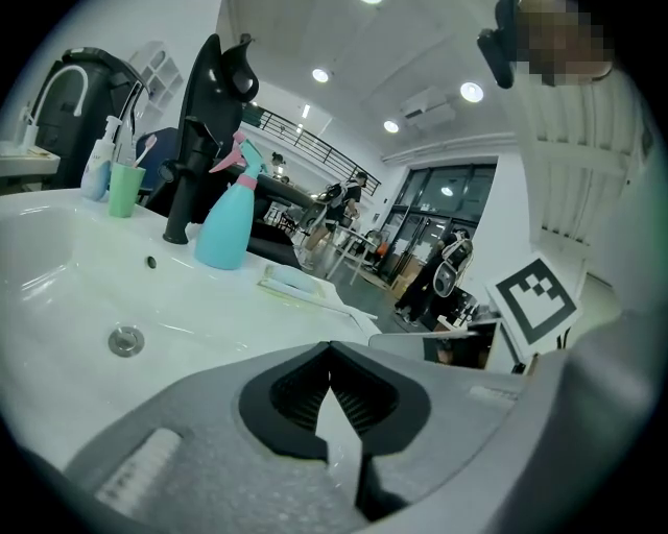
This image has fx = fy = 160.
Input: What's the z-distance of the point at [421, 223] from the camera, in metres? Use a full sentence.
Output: From the viewpoint of this photo, the point at [421, 223] is 4.283 metres away.
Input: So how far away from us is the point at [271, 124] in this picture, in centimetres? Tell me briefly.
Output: The depth of the point at [271, 124] is 387.1 centimetres.
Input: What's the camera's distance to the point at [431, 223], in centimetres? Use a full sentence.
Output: From where the picture was taken, the point at [431, 223] is about 401.1 centimetres away.
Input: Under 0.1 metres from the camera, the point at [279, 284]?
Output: no
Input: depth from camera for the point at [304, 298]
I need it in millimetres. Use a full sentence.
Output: The distance between the lens and the point at [304, 298] is 262 millimetres.
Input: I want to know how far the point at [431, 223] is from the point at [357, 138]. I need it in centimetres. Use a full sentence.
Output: The vector from the point at [431, 223] to the point at [357, 138] has a length of 420.9 centimetres.
